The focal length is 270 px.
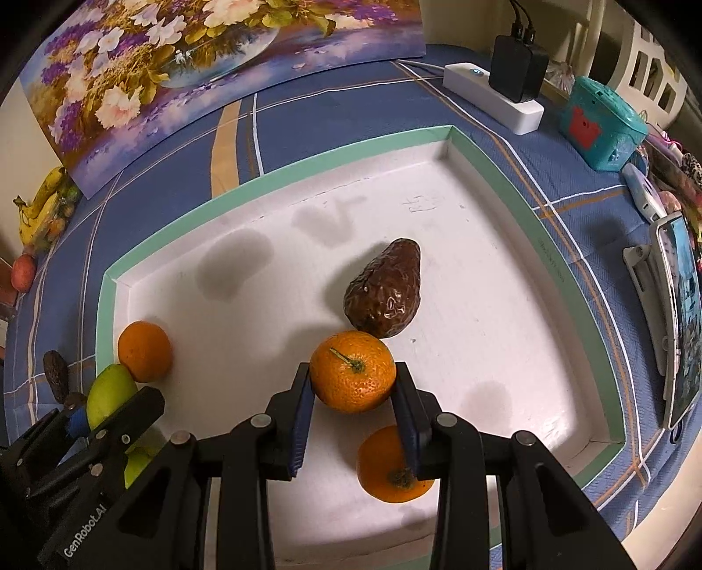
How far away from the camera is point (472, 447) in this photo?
0.06 meters

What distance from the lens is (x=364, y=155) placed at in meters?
0.16

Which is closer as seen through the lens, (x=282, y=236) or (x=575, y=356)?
(x=575, y=356)

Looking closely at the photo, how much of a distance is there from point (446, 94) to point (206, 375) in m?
0.34

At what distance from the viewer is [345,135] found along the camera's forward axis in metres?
0.19

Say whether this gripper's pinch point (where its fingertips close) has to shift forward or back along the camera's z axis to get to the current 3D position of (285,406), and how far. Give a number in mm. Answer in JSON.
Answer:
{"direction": "back", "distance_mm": 42}

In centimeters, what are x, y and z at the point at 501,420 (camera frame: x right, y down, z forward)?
(7.8, 6.1, 11.3)

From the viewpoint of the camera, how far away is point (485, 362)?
0.12m

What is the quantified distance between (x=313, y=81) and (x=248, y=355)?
1.054ft

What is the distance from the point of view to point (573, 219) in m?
0.15

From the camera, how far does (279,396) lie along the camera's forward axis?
0.09m

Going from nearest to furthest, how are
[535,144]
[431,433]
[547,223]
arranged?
[431,433]
[547,223]
[535,144]

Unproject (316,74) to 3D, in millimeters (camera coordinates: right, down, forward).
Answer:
(-44, -297, 259)

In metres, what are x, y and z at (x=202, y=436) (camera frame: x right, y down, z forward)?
(-0.087, 0.080, 0.127)

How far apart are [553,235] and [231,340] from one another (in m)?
0.22

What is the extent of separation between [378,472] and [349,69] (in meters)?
0.41

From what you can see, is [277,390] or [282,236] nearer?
[277,390]

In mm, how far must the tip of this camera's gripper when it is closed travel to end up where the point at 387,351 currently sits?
30

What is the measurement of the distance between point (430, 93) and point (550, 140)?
137 millimetres

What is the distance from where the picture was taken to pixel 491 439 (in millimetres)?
71

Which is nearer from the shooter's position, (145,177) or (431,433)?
(431,433)

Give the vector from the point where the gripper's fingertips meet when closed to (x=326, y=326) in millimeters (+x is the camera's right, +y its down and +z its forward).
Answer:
(-13, -23, 12)

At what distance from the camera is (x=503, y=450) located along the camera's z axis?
65 millimetres

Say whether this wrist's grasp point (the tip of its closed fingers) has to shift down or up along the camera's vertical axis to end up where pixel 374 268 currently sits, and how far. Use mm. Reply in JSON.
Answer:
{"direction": "up", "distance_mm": 51}

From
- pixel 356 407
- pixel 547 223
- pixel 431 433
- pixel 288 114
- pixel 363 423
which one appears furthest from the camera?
pixel 288 114

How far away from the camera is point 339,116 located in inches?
8.15

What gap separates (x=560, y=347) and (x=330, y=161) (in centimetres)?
18.2
